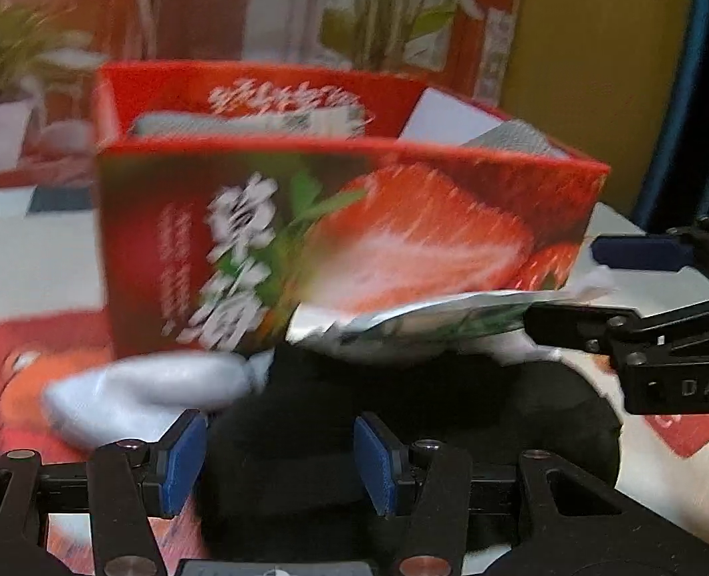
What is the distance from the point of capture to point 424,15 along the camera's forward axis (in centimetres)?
59.2

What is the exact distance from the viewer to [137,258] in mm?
195

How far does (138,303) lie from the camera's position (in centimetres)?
20.7

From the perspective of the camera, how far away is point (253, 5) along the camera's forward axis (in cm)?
51.1

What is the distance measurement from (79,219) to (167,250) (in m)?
0.231

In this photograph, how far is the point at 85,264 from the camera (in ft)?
1.037

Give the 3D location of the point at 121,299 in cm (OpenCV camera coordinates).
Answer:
(-10.1, 0.4, 20.2)

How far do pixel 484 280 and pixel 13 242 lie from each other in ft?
1.125

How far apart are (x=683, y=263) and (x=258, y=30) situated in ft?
1.669

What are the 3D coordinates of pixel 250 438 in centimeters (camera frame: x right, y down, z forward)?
(-3.8, 5.7, 18.1)

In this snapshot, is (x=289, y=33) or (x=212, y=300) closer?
(x=212, y=300)

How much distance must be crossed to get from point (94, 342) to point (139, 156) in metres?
0.132

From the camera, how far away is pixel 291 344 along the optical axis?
9.07 inches

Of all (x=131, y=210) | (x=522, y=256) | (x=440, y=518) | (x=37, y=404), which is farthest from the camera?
(x=522, y=256)

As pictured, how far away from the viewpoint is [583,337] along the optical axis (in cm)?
19.4

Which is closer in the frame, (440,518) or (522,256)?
(440,518)

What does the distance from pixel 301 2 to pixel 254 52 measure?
8.6 centimetres

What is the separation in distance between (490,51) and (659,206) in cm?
35.7

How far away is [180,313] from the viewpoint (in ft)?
0.719

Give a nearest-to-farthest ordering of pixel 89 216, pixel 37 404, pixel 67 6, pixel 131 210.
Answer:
pixel 131 210, pixel 37 404, pixel 89 216, pixel 67 6

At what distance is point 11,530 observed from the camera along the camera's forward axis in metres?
0.055

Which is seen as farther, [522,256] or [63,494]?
[522,256]

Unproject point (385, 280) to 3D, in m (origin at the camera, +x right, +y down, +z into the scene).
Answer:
(0.017, -0.004, 0.263)
